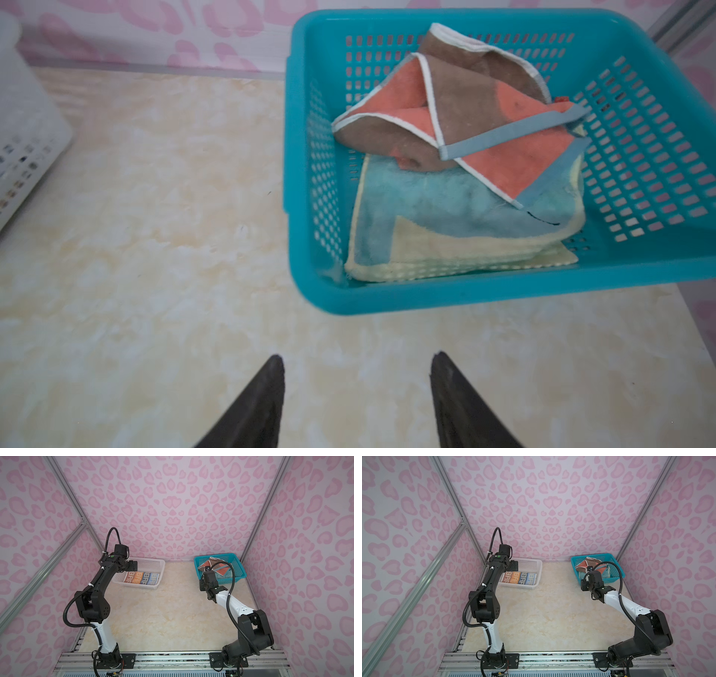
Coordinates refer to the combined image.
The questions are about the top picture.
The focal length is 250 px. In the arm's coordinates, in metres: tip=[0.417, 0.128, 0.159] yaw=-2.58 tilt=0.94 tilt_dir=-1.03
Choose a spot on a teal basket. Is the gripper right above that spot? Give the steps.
Teal basket: pixel (464, 290)
Going straight down, the gripper lands at: (348, 364)
Gap right in the picture ≈ 0.066 m
Gap up in the picture ≈ 0.035 m
Picture right, in the arm's axes = (cos(yaw), sin(yaw)) = (cos(-2.58), sin(-2.58)) = (-0.846, -0.533)
Picture up, in the arm's axes = (-sin(yaw), cos(yaw)) = (0.533, -0.846)
Move = gap right · picture right + gap up · picture up = 0.066 · (-0.846, -0.533) + 0.035 · (0.533, -0.846) = (-0.037, -0.065) m
Goal = tip + move = (0.417, 0.128) + (-0.037, -0.065) = (0.380, 0.063) m
Distance to move = √((-0.037)² + (-0.065)²) = 0.075 m
Lined up (within 0.02 m)? 0.075 ≥ 0.02, so no
